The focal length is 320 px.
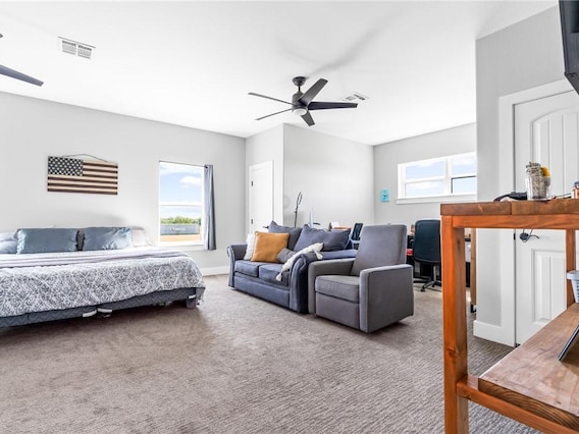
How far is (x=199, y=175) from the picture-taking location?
6167 millimetres

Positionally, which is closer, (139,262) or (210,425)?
(210,425)

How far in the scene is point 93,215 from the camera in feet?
15.9

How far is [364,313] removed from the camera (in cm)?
283

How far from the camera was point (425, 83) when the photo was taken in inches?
162

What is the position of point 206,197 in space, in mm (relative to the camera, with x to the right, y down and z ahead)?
(-1591, -378, 6019)

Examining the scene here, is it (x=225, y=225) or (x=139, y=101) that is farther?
(x=225, y=225)

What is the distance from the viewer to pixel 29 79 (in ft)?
10.0

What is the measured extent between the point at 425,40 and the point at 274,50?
1477 millimetres

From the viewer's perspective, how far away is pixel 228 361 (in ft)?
7.57

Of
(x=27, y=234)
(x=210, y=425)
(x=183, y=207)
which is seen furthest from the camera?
(x=183, y=207)

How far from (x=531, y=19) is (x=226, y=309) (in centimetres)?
395

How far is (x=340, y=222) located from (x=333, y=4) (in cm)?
446

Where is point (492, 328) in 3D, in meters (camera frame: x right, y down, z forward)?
(1.76, 0.97, 2.85)

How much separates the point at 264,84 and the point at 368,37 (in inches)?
57.0

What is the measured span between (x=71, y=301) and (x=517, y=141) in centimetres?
416

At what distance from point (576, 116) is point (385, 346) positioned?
2.29 meters

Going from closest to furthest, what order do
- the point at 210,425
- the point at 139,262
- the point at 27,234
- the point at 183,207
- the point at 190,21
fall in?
the point at 210,425
the point at 190,21
the point at 139,262
the point at 27,234
the point at 183,207

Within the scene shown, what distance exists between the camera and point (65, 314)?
2.85 metres

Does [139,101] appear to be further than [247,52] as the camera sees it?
Yes

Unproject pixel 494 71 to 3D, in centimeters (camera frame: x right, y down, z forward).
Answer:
(184, -130, 296)

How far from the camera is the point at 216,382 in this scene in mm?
2000

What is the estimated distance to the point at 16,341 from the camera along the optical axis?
8.57 ft
